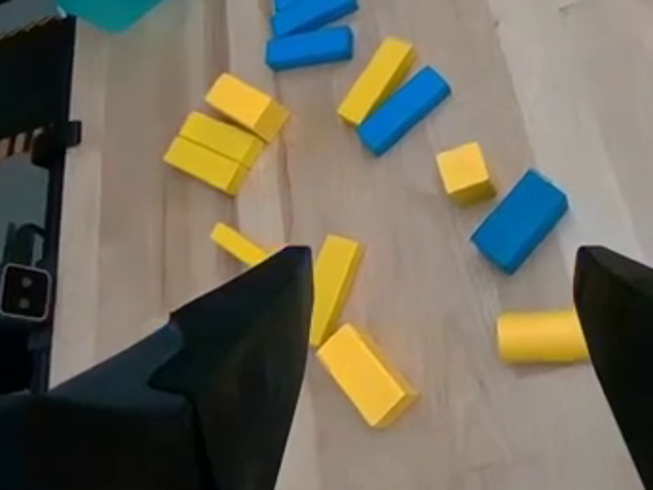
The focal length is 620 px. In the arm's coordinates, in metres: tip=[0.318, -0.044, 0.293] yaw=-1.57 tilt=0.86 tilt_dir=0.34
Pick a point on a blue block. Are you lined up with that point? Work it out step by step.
Blue block: pixel (511, 232)
Going straight down, the gripper lands at: (591, 394)
Error right in the image ≈ -0.034 m
Error up in the image ≈ 0.093 m
Image right, in the arm's axes = (cos(yaw), sin(yaw)) = (cos(-1.57), sin(-1.57)) = (0.001, -1.000)
Image up, in the arm's axes = (-sin(yaw), cos(yaw)) = (1.000, 0.001)
Move = error right × image right + error up × image up = -0.034 × (0.001, -1.000) + 0.093 × (1.000, 0.001) = (0.093, 0.034) m
Goal = tip + move = (0.318, -0.044) + (0.093, 0.034) = (0.411, -0.010) m
Length of the move = √(0.093² + 0.034²) = 0.099 m
Lined up (within 0.02 m)? 0.099 ≥ 0.02, so no
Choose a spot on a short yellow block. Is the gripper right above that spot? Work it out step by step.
Short yellow block: pixel (242, 101)
Going straight down, the gripper lands at: (591, 394)
Error right in the image ≈ -0.239 m
Error up in the image ≈ 0.224 m
Image right, in the arm's axes = (cos(yaw), sin(yaw)) = (cos(-1.57), sin(-1.57)) = (0.001, -1.000)
Image up, in the arm's axes = (-sin(yaw), cos(yaw)) = (1.000, 0.001)
Move = error right × image right + error up × image up = -0.239 × (0.001, -1.000) + 0.224 × (1.000, 0.001) = (0.224, 0.239) m
Goal = tip + move = (0.318, -0.044) + (0.224, 0.239) = (0.542, 0.195) m
Length of the move = √(0.224² + 0.239²) = 0.328 m
Lined up (within 0.02 m)? 0.328 ≥ 0.02, so no
